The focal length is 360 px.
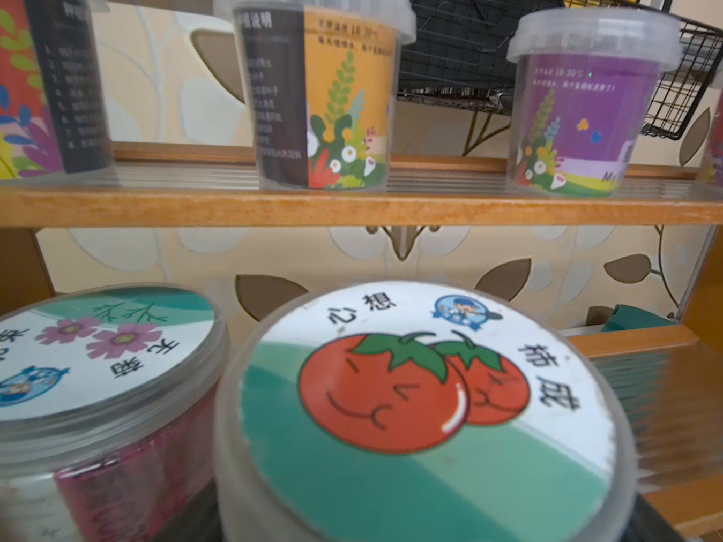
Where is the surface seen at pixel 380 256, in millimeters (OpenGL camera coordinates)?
(30, 18, -494)

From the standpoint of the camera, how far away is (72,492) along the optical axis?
124mm

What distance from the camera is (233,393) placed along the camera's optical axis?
0.232 ft

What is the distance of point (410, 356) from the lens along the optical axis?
0.078m

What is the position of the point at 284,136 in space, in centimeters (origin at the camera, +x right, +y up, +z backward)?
(-2.5, 4.4, -12.9)

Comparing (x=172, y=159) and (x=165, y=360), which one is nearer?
(x=165, y=360)

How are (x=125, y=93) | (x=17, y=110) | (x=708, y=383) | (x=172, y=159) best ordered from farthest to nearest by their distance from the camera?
(x=125, y=93) → (x=708, y=383) → (x=172, y=159) → (x=17, y=110)

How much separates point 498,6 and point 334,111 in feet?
0.673

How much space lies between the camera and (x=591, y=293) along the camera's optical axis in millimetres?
582

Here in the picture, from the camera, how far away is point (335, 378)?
72mm

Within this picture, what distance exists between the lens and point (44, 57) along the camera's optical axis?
0.125 meters

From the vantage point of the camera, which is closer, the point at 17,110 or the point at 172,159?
the point at 17,110

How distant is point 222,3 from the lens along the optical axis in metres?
0.123

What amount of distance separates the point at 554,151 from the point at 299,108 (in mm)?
106

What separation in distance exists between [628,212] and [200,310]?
0.177 metres

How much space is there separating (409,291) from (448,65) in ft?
0.739

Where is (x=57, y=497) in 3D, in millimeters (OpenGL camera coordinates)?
(-88, -62, -123)

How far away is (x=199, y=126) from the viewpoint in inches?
16.15

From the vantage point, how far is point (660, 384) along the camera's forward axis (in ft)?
0.790

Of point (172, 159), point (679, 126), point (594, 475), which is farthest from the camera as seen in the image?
point (679, 126)

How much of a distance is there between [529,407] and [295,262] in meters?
0.431

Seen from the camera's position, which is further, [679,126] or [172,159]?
[679,126]

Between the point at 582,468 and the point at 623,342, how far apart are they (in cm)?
29.1
